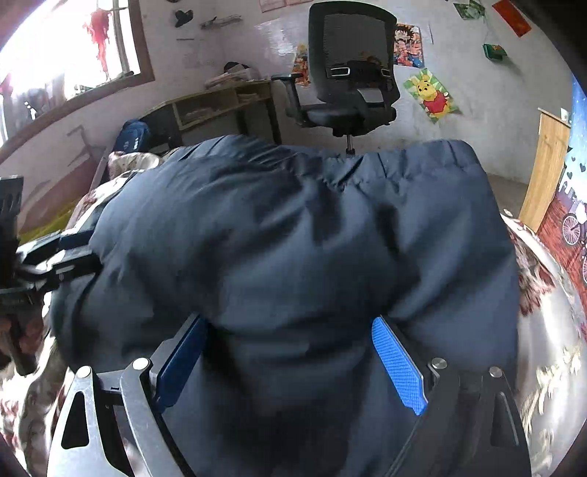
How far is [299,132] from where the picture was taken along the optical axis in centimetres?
162.1

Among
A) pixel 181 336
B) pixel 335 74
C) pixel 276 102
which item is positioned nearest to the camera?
pixel 181 336

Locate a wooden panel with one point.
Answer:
(543, 165)

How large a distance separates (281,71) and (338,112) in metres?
1.002

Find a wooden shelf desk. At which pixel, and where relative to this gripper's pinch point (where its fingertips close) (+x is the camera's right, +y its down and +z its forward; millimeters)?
(220, 103), offset (-371, -846, 832)

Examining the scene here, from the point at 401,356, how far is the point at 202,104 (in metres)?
1.193

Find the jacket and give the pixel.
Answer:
(275, 228)

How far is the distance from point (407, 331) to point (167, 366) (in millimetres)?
111

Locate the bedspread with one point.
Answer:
(549, 308)

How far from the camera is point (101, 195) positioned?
472mm

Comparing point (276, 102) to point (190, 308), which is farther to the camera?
point (276, 102)

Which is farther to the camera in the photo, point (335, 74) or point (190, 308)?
point (335, 74)

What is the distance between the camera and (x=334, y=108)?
2.472 ft

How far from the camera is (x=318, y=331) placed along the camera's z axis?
101 millimetres

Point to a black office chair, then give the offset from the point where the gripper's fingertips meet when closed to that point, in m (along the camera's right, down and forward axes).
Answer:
(349,73), offset (0.225, -0.733, 0.507)

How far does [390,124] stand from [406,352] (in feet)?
5.747

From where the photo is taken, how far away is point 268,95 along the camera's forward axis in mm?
1372

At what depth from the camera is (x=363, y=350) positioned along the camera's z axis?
10.1cm

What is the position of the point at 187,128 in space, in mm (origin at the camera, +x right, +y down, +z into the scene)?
(-436, -540, 779)

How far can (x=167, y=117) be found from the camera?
0.681 meters

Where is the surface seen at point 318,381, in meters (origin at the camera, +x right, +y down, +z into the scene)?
(0.014, 0.060, 0.095)

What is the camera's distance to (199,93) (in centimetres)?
76.8
